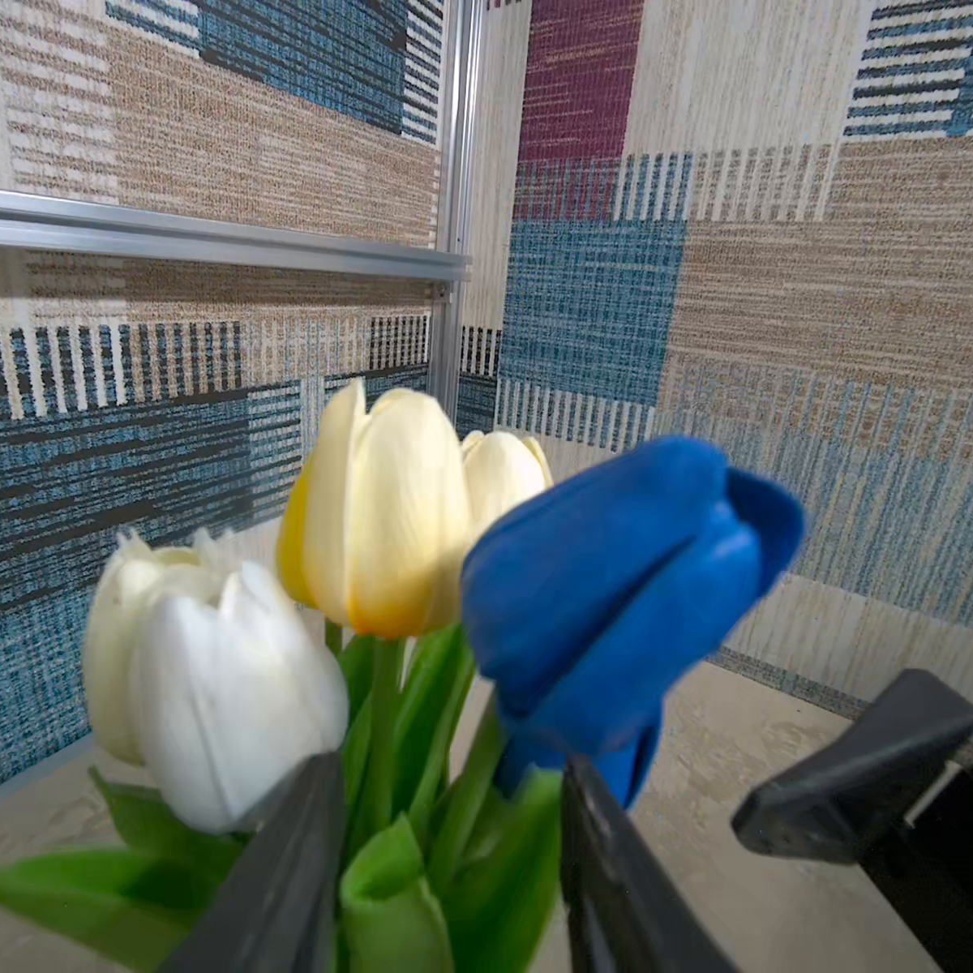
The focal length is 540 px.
Is the gripper's aim off the yellow tulip near x=381, y=579 by no more than 38 millimeters? Yes or no?
yes
How much further along its pointing direction must the tool tip go to reach the level of the yellow tulip near x=381, y=579?
around 34 millimeters
